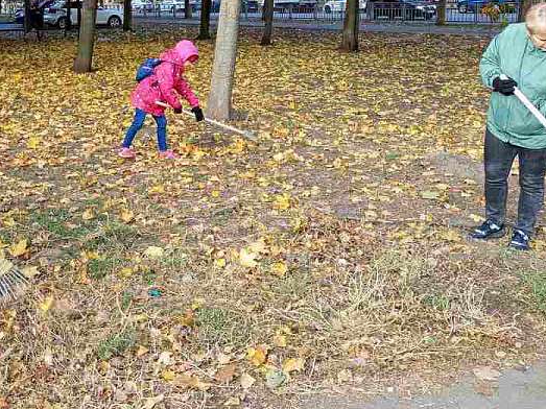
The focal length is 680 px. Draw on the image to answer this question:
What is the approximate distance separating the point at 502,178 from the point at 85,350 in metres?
3.12

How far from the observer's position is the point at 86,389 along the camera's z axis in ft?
10.8

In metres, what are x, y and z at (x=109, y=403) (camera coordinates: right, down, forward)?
(-0.78, 0.94, 3.20)

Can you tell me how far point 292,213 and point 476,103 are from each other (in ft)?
20.3

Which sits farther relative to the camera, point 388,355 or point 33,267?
point 33,267

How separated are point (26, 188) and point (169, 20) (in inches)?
1358

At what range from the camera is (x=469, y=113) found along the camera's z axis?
33.0 feet

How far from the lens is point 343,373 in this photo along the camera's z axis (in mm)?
3544

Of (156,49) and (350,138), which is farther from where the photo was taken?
(156,49)

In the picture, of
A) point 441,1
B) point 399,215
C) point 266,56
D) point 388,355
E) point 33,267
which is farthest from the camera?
point 441,1

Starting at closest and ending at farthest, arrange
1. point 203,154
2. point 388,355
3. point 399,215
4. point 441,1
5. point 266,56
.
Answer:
point 388,355 → point 399,215 → point 203,154 → point 266,56 → point 441,1

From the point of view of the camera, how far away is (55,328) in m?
3.74

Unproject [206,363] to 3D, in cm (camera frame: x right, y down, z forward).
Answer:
(-35, 83, 357)

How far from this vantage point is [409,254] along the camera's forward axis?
192 inches

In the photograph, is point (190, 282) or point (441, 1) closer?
point (190, 282)

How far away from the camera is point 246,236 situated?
16.8 feet

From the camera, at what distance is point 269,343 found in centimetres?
375

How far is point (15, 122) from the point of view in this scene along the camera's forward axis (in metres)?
9.07

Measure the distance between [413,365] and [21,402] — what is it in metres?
1.97

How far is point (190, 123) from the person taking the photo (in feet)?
29.1

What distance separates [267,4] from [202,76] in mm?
7796

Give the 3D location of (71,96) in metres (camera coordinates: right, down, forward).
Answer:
(-3.45, -1.85, 11.22)

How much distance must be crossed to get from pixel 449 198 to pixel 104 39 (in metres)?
20.5
